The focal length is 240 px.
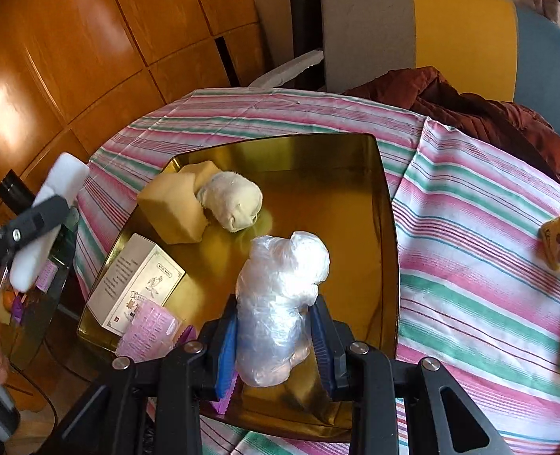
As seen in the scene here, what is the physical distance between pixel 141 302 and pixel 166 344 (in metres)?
0.053

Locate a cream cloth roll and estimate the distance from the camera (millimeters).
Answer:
(232,201), 243 millimeters

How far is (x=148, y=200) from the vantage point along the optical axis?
21.9cm

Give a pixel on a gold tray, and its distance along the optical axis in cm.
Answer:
(315, 182), 28.7 cm

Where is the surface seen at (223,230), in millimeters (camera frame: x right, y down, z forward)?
(-64, 3, 273)

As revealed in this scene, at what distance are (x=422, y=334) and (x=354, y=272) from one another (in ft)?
0.271

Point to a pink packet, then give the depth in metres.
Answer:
(149, 328), 0.172 metres

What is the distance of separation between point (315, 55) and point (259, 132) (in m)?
0.665

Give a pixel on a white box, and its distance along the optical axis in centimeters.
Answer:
[137,285], 19.1 centimeters

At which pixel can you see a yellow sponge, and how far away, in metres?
(173, 209), 0.228 metres

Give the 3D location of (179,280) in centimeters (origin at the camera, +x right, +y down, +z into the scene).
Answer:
(-10.5, 5.5, 23.6)

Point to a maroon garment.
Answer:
(474, 110)

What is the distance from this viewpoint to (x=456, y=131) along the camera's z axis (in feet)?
1.013

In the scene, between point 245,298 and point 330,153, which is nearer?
point 245,298

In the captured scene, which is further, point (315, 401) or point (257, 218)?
point (257, 218)

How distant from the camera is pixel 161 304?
0.218 m

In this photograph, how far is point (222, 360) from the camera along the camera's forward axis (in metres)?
0.071

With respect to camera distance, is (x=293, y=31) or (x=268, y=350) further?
(x=293, y=31)

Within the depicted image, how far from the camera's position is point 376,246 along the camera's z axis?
216mm

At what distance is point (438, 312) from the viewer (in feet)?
0.535

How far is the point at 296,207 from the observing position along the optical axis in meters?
0.270

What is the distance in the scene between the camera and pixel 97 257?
0.307 meters

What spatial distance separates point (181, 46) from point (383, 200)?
42.99 inches
